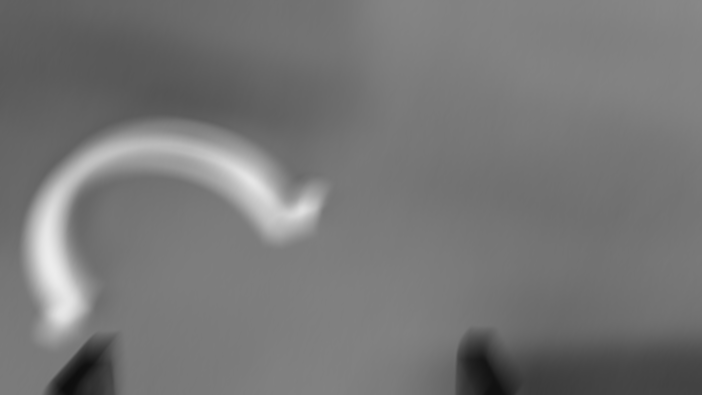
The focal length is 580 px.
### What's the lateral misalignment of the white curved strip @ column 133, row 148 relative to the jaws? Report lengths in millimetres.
Left 102 mm.

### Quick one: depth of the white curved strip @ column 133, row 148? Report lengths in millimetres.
332 mm.

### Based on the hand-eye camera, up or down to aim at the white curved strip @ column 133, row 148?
Up.

